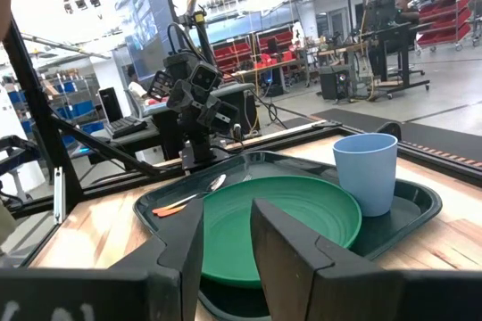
What's the camera's distance to the cup? about 38.1 centimeters
What would the cup measure tip to tip? about 12.3 centimeters
What distance is there between the cup @ column 366, row 169 and the plate @ column 312, row 203? about 8.8 centimeters
